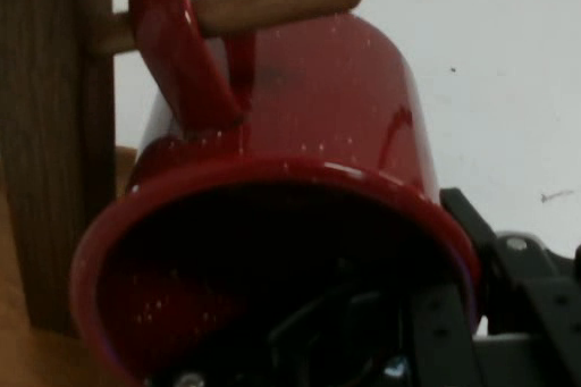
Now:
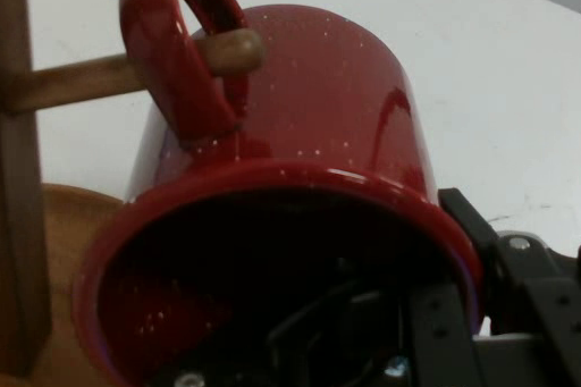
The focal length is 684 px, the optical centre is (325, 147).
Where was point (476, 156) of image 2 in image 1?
[535, 129]
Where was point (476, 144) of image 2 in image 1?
[535, 118]
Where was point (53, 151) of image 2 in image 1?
hidden
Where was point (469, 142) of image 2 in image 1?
[527, 115]
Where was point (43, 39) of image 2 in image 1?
hidden
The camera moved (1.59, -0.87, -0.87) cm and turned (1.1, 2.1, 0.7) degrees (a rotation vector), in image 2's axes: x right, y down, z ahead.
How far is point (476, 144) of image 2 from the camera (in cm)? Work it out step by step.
In image 1: (535, 118)
Lens distortion: small
Corrected for the turn = (535, 118) rotated by (-1.1, -2.1, -0.7) degrees = (507, 129)
Parallax in x = 507 - 476 = 31 px
Pixels from centre = 507 - 325 = 182 px
Depth = (focal length · move right - pixels from centre · move ahead) / parallax = (684 · 1.59 - 182 · (-0.87)) / 31 = (1087.56 - (-158.34)) / 31 = 1245.9 / 31 = 40.2 cm
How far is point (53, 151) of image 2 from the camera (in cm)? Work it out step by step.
In image 1: hidden, so can't triangulate
Depth ≈ 32.9 cm
